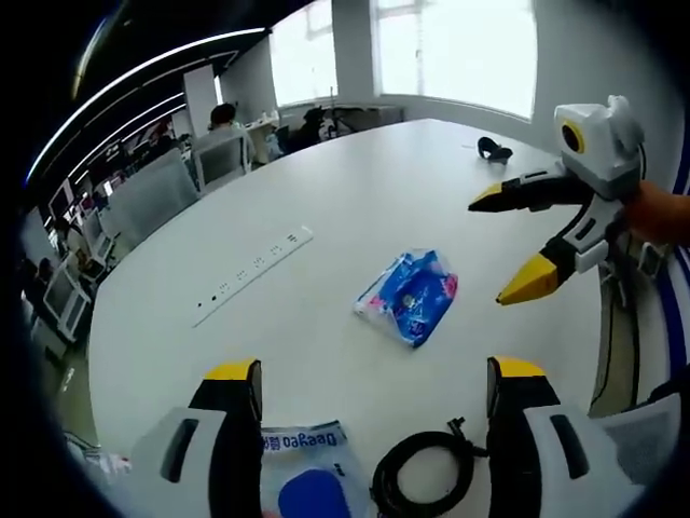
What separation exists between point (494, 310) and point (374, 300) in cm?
17.8

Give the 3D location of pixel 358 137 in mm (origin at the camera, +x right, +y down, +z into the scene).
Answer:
(-42, -643, 1016)

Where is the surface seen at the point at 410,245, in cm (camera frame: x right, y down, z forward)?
(7.8, -3.7, 40.4)

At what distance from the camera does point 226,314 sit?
0.315 meters

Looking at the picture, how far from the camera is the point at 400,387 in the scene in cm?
23.2

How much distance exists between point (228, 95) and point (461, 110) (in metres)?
5.561

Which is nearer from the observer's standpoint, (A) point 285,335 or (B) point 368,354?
(B) point 368,354

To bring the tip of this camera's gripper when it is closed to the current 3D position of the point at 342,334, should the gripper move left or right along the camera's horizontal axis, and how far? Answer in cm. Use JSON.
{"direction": "left", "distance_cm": 3.0}

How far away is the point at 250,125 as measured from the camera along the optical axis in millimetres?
2442

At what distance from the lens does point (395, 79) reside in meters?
1.855

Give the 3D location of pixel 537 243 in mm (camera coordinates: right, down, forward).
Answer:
(369, -49, 392)

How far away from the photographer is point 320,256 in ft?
1.308

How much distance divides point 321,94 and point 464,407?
11.625 feet

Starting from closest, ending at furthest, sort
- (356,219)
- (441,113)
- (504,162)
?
(356,219) < (504,162) < (441,113)

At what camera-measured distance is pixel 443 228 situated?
0.436 metres

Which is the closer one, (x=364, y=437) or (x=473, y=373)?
(x=364, y=437)

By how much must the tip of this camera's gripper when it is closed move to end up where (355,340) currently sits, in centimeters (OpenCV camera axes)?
(-1.2, 4.4, 15.6)

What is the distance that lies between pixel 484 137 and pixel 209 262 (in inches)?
41.51

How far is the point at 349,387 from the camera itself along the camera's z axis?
0.773 ft

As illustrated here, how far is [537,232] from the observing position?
1.370 feet

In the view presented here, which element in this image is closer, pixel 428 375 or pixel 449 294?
pixel 428 375

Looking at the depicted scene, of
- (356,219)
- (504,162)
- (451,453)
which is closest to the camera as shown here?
(451,453)

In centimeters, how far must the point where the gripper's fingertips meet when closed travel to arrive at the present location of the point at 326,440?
14.3

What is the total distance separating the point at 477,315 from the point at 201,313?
44.7 centimetres

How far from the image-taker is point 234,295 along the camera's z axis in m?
0.343

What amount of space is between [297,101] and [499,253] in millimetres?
3840

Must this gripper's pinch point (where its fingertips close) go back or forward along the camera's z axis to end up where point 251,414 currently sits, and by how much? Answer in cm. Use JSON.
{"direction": "back", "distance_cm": 5.4}
